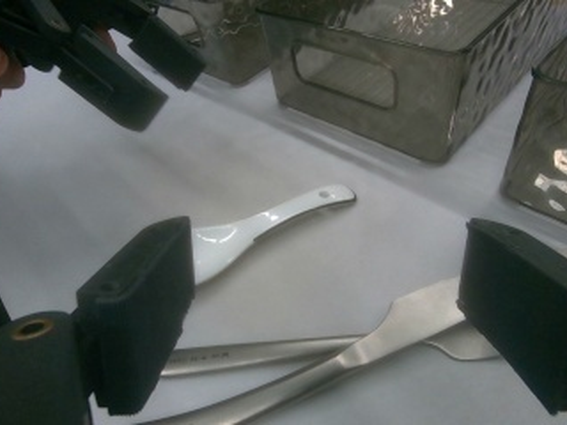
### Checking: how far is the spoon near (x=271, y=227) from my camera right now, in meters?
0.223 m.

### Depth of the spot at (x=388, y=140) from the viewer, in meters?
0.257 m.

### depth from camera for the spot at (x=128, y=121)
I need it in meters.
0.173 m.

